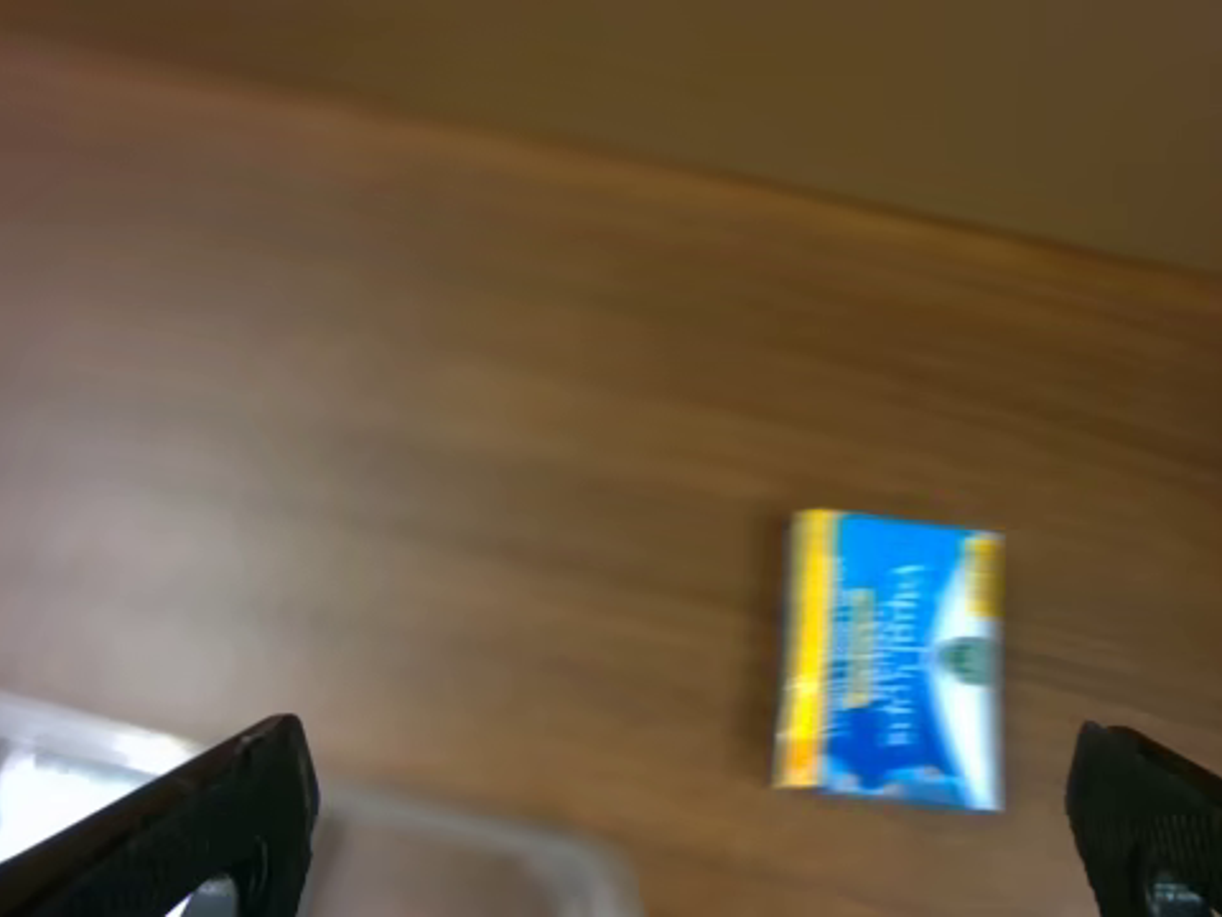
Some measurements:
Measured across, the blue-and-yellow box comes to 8.9 cm.
